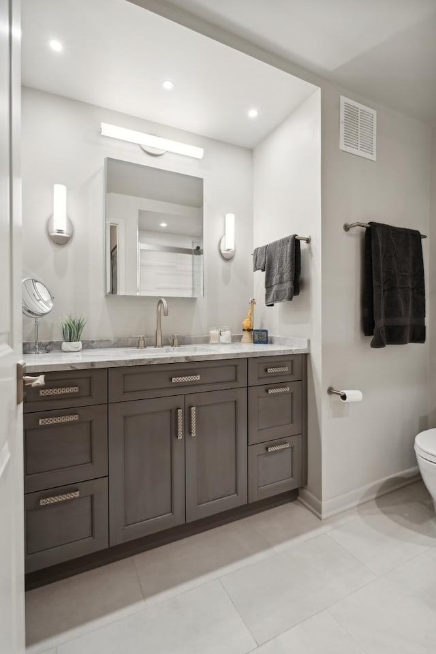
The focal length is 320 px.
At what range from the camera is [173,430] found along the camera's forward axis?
1.57 meters

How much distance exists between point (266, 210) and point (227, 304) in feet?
2.41

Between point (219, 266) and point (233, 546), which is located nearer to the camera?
point (233, 546)

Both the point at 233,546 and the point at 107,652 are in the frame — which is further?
the point at 233,546

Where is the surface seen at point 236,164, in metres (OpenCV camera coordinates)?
(0.14, -1.23, 2.42)

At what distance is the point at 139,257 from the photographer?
6.81ft

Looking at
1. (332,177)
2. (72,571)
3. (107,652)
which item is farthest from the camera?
(332,177)

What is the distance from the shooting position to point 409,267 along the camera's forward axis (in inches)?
81.1

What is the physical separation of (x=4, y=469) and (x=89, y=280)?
1456 mm

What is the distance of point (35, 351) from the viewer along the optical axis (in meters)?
1.74

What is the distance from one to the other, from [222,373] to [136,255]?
38.3 inches

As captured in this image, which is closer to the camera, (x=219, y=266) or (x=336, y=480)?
(x=336, y=480)

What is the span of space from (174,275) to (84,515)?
1.44 meters

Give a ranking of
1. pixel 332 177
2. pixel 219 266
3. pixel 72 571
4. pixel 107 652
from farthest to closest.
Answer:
pixel 219 266
pixel 332 177
pixel 72 571
pixel 107 652

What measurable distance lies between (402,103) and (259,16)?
3.81ft

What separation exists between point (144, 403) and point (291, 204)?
1521 mm

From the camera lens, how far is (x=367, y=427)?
2.03 m

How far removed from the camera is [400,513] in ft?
6.16

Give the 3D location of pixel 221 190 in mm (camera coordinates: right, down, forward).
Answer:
(23, -1010, 2357)

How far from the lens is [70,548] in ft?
4.44

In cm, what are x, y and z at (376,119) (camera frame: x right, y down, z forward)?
(102, -133, 204)

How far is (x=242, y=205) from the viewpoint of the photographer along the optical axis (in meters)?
2.44

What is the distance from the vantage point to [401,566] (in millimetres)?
1470
